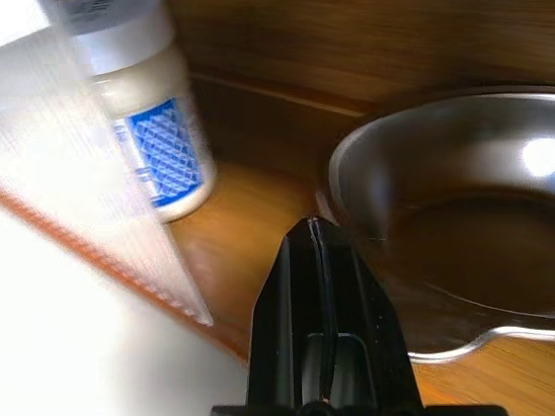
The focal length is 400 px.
For the metal bowl at (478, 220) versus the spot at pixel (293, 340), closer to the camera is the spot at pixel (293, 340).
Seen from the camera, the spot at pixel (419, 113) lies at a depth of twenty-one centimetres.
The depth of the spot at pixel (321, 305) is eight centimetres.
The z-distance from the camera to the spot at pixel (467, 149) is twenty-one centimetres.
The spot at pixel (433, 410) is at a depth of six centimetres.
Relative to the camera, the spot at pixel (409, 117) is deeper than the spot at pixel (361, 309) by fourteen centimetres.
